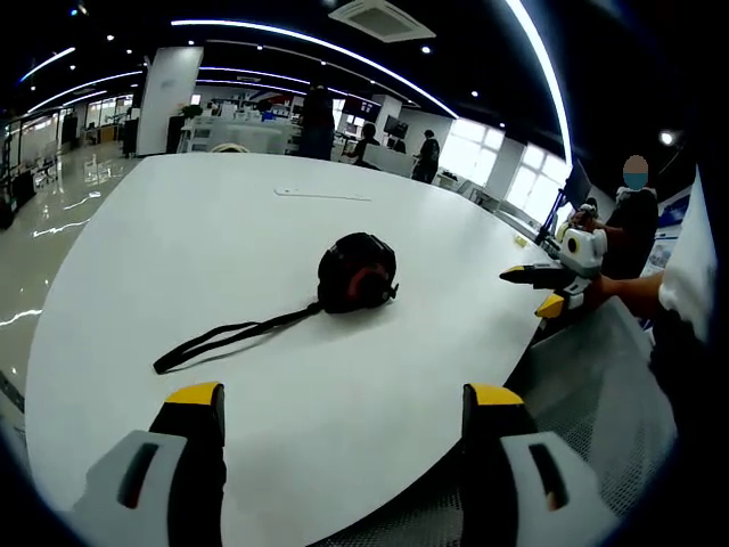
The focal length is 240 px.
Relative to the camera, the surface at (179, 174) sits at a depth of 50.6 centimeters.
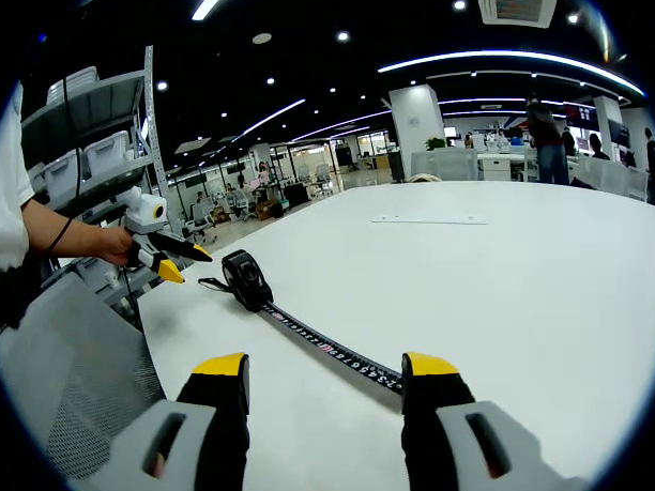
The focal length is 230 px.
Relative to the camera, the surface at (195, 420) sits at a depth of 4.6 centimeters.
